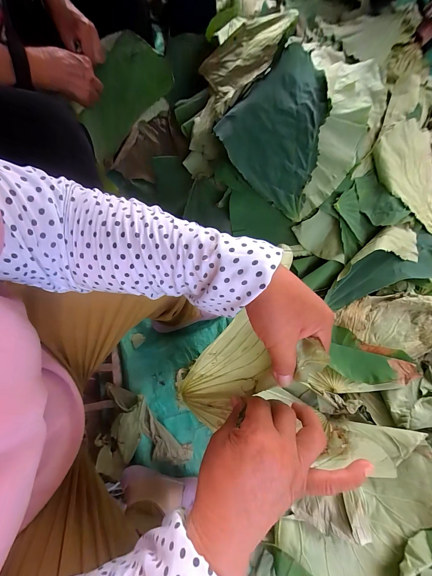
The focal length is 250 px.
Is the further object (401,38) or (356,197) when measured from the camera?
(401,38)

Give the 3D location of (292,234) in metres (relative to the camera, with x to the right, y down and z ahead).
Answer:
(0.226, -0.149, 0.770)

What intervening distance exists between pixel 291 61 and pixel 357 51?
0.445 metres

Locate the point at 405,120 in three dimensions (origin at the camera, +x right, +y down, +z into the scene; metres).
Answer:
(0.503, -0.437, 0.738)

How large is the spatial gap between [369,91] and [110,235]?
80.7cm

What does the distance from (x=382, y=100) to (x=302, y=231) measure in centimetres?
34.9

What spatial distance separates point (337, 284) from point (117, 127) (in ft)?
2.885

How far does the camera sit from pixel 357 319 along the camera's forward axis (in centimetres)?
71.4

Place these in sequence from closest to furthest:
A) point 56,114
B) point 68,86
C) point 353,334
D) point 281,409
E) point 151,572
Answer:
point 151,572 < point 281,409 < point 56,114 < point 68,86 < point 353,334

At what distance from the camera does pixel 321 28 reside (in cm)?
94.6

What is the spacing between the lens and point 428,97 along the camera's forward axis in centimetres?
99.8

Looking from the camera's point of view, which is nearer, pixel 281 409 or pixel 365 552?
pixel 281 409

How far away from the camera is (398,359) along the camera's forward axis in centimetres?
63.7

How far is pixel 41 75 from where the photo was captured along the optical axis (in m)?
0.572

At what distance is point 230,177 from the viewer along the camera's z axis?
74.3cm

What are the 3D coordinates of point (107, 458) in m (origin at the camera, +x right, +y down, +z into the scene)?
(-0.298, 0.468, 0.605)

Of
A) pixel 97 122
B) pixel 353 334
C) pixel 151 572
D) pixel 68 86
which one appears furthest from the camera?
pixel 97 122

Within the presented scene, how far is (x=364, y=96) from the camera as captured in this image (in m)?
0.688

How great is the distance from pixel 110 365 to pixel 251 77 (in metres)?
0.837

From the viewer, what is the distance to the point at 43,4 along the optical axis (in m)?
0.670

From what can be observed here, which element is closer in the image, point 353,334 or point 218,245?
point 218,245

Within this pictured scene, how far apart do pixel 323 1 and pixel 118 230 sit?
1185mm

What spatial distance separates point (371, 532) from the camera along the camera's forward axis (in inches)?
20.16
